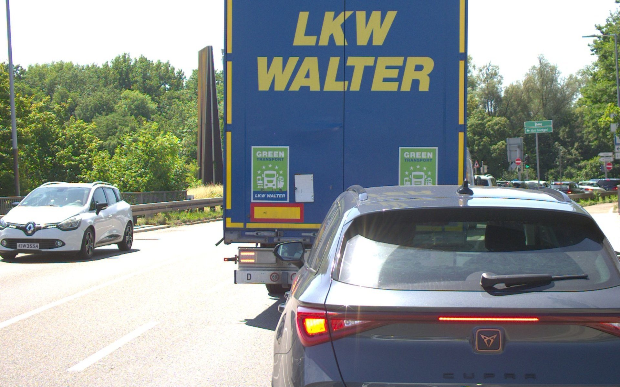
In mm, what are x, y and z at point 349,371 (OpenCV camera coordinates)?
(158, 689, 4207)

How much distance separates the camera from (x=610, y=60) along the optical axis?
71264 mm

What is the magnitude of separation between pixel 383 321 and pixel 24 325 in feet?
26.0

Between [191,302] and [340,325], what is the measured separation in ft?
30.6

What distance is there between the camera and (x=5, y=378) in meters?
8.42

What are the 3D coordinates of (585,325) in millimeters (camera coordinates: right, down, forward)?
(1042, 507, 4148)

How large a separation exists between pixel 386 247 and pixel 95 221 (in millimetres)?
17023

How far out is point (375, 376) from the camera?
13.8ft

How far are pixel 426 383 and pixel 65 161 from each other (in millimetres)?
43425

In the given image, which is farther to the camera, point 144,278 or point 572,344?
point 144,278

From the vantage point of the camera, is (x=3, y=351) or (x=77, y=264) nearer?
(x=3, y=351)

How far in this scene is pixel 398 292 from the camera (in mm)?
4342

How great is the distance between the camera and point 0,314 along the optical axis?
40.3 feet

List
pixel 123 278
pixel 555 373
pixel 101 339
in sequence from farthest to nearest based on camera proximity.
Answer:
pixel 123 278, pixel 101 339, pixel 555 373

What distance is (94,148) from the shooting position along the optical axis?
155 ft

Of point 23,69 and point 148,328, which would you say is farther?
point 23,69

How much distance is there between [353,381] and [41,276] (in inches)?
531

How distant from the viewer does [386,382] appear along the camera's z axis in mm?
4127

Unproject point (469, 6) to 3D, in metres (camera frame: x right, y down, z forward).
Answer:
(1.66, -1.87, 11.37)

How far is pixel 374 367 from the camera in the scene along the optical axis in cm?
421

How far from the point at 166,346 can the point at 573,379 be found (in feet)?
20.7

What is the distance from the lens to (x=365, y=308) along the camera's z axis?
4272 millimetres

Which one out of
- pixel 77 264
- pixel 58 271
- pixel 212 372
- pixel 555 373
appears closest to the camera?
pixel 555 373
